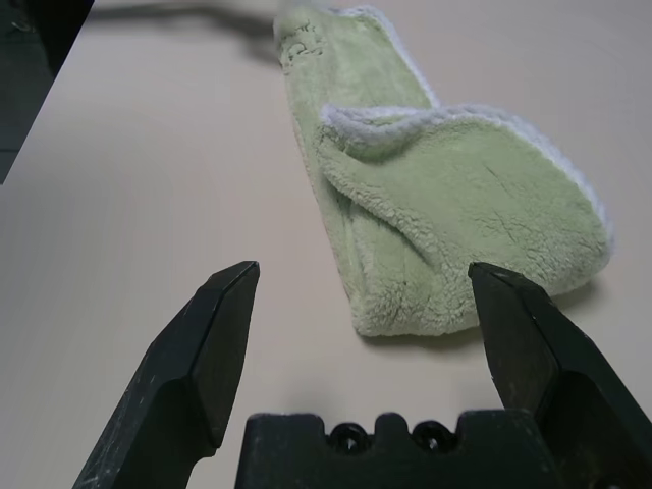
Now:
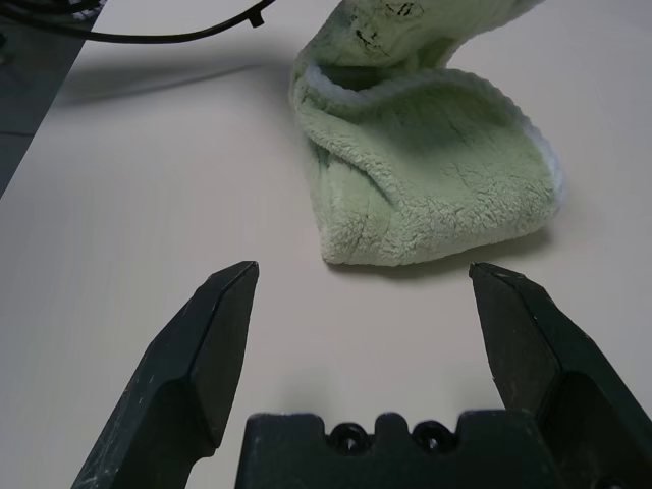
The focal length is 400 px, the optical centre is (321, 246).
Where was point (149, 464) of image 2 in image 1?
on the gripper
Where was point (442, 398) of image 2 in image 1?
hidden
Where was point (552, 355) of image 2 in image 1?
on the gripper
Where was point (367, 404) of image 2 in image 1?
hidden
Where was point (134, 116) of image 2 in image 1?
[126, 151]
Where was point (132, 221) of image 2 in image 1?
[132, 273]
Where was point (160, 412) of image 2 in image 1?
on the gripper
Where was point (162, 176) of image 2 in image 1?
[160, 219]
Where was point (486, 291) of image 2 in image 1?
on the gripper
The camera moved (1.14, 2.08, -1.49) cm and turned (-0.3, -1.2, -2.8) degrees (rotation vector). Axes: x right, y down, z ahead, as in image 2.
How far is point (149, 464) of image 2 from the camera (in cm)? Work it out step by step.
Match in image 1: it moves with the camera, so can't triangulate
Depth by eye ≈ 6.6 cm
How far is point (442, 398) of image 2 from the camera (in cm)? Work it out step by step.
Match in image 1: hidden, so can't triangulate
Depth by eye ≈ 16.9 cm
